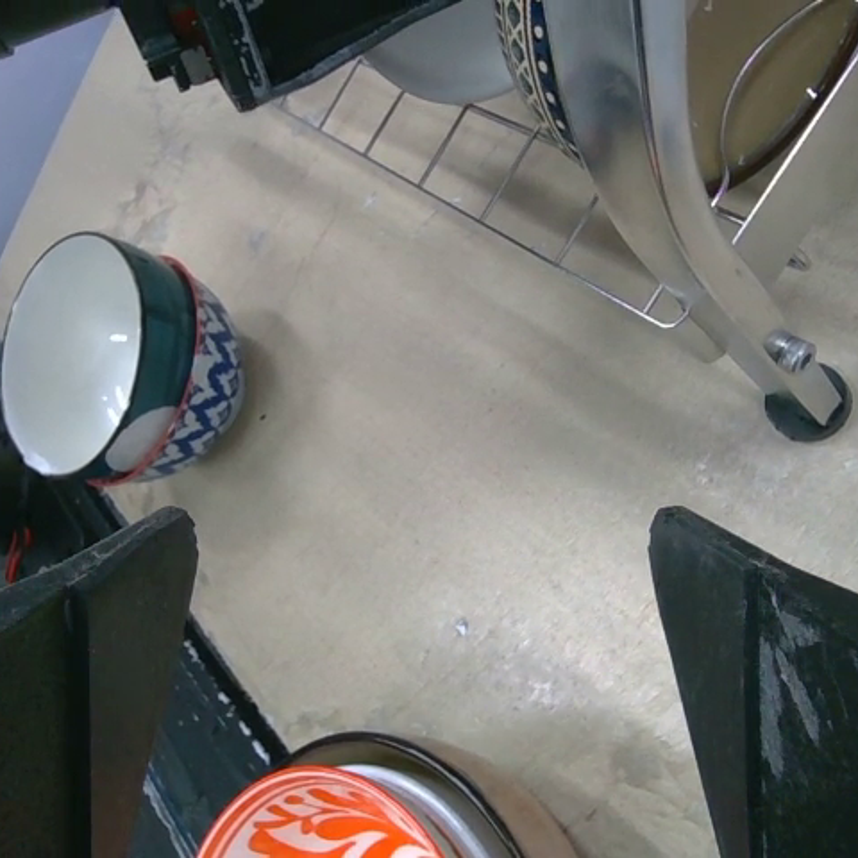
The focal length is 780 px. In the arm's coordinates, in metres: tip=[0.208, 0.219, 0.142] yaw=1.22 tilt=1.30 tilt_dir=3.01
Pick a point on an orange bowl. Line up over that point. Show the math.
Orange bowl: pixel (313, 812)
Going straight down, the gripper lands at: (688, 592)
Offset right in the image ≈ -0.089 m
Offset up in the image ≈ -0.063 m
Image right, in the arm's axes = (cos(yaw), sin(yaw)) = (cos(1.22), sin(1.22)) = (0.344, 0.939)
Image up, in the arm's axes = (-sin(yaw), cos(yaw)) = (-0.939, 0.344)
Move = offset right × image right + offset up × image up = -0.089 × (0.344, 0.939) + (-0.063) × (-0.939, 0.344) = (0.029, -0.105) m
New position = tip + move = (0.208, 0.219) + (0.029, -0.105) = (0.237, 0.114) m
Length of the move = √(0.029² + (-0.105)²) = 0.109 m
Lined up already (within 0.02 m)? 0.109 ≥ 0.02, so no
